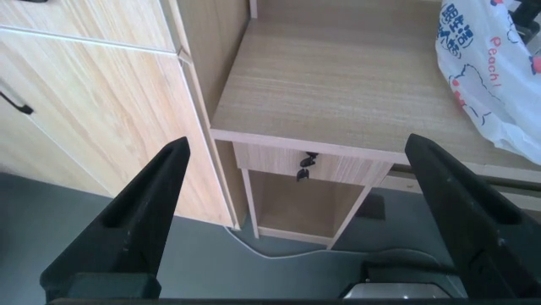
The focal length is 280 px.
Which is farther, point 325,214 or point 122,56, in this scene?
point 325,214

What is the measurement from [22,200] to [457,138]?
1551mm

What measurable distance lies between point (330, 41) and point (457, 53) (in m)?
0.23

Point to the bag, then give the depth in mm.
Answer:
[485, 76], 422 mm

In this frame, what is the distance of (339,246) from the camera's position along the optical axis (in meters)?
1.06

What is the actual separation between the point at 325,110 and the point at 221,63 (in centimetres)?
21.7

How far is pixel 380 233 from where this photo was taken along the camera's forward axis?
1.08 m

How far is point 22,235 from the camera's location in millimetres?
1088

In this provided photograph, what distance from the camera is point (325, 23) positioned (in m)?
0.61

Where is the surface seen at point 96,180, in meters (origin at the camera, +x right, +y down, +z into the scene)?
(-0.555, 0.070, 0.883)

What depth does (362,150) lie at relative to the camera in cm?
43.3

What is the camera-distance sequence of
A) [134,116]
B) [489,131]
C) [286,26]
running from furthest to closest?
1. [286,26]
2. [134,116]
3. [489,131]

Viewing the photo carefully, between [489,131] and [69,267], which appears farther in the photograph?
[489,131]

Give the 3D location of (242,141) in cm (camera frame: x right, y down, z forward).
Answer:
(-4.7, -2.7, 45.9)

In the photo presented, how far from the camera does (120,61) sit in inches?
16.38

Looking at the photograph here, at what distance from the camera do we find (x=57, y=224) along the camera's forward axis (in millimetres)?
1113

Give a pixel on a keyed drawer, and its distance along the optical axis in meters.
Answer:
(308, 163), 0.479 meters

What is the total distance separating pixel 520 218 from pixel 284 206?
3.015ft

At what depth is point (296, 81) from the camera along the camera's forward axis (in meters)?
0.51
